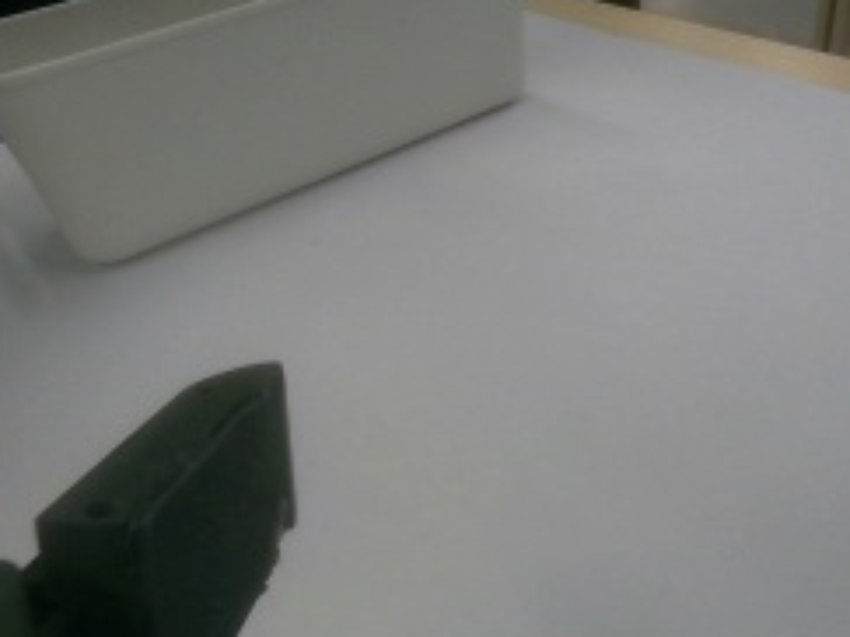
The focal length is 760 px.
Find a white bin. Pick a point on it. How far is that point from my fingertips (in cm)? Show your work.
Where the fingertips would meet: pixel (573, 397), depth ≈ 11.2 cm
White bin: pixel (187, 92), depth ≈ 33.5 cm
Ahead = object depth − fingertip depth = 33.5 − 11.2 = 22.3 cm
Right of the fingertips ≈ -15.3 cm
Down from the fingertips ≈ -12.2 cm
Straight-line distance = √(ahead² + right² + down²) = √(22.3² + (-15.3)² + (-12.2)²) = 29.7 cm
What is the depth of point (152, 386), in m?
0.289
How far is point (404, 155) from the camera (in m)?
0.415
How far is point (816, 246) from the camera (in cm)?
31.7
